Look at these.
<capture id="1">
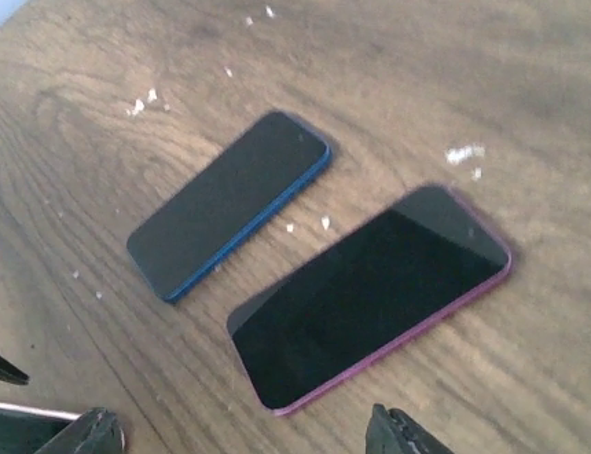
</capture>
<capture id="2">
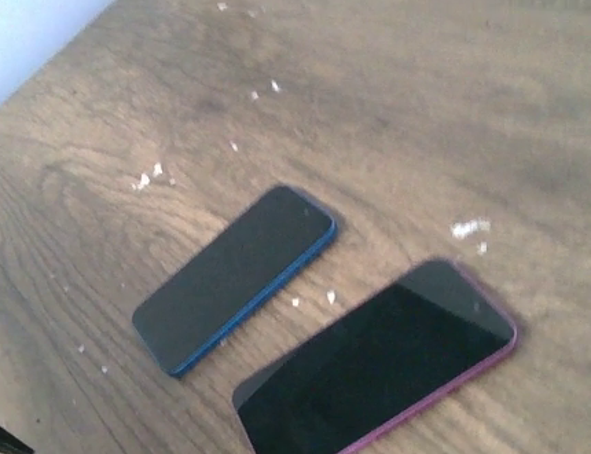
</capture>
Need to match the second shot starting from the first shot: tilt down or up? up
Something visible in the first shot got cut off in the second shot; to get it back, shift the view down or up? down
